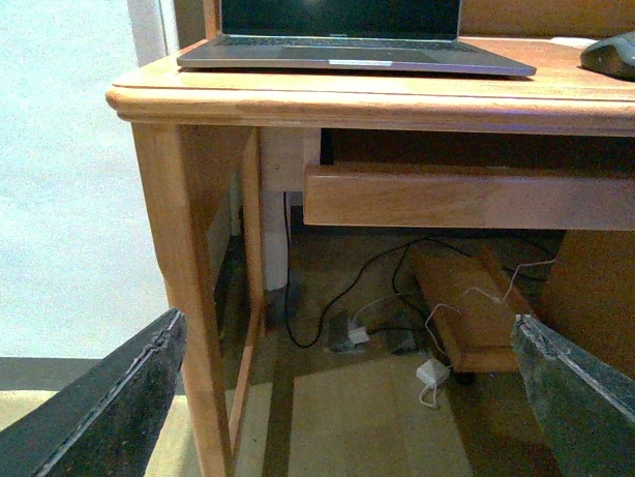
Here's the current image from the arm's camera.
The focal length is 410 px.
Need depth of point x=615, y=456 from the camera. Report lengths in centimetres. Return JSON. -> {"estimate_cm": 7.2}
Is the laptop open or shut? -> The laptop is open.
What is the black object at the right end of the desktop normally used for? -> It looks like a computer mouse, which is used to move the pointer and click on things on a screen.
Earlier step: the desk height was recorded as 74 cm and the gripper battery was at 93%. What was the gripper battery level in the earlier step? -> 93%
How far does the charger @ x=431, y=373 sit from point x=227, y=454 in centimetres? Return JSON. -> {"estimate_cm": 57.7}
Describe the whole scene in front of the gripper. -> A wooden desk stands against a pale wall, with electronics on its top. Below it, black and white cables trail across the floor near a few plugs or adapters and a brown wooden piece. The dark tips of the gripper show at the left and right edges.
Please report how much more distance separates the camera from point x=5, y=139 than from point x=204, y=381. Report lengths in centimetres. Return JSON. -> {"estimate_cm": 14.3}
